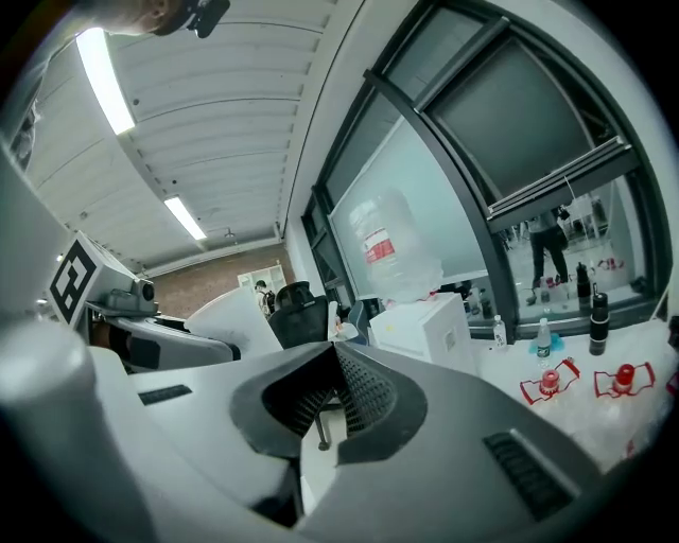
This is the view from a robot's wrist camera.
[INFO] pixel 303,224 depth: 3.20 meters
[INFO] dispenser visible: yes
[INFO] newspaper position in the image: no newspaper in view
